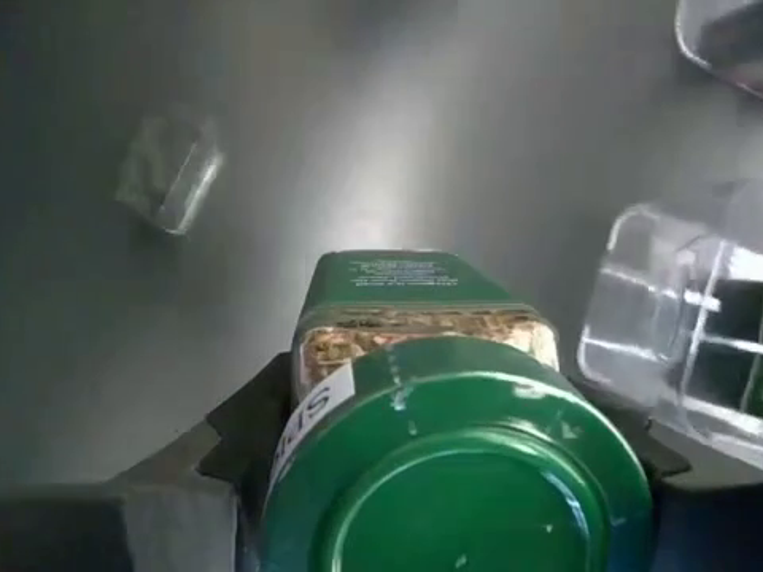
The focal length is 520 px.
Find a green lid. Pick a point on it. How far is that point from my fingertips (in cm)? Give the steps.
Where the fingertips would meet: at (412, 377), depth ~ 10.9 cm
Green lid: at (463, 471), depth ~ 5.6 cm
Forward = object depth - fingertip depth = 5.6 - 10.9 = -5.3 cm
Right of the fingertips ~ 0.0 cm
Down from the fingertips ~ 0.1 cm
Distance = sqrt(forward**2 + right**2 + down**2) = sqrt((-5.3)**2 + 0.0**2 + 0.1**2) = 5.3 cm
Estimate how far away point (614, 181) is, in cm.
39.8
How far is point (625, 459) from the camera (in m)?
0.061
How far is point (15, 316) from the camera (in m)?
0.288
